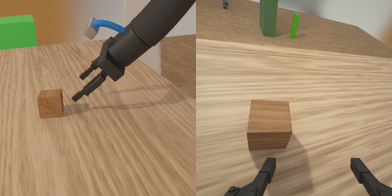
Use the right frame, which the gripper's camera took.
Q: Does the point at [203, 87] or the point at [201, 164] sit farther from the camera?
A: the point at [203, 87]
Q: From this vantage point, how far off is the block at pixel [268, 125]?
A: 14.6cm
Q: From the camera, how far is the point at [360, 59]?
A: 49.9cm
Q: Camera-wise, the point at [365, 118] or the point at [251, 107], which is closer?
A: the point at [251, 107]
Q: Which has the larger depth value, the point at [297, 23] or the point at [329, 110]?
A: the point at [297, 23]
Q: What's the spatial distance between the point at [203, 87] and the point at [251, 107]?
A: 12.9cm
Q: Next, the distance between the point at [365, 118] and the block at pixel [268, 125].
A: 22.2cm
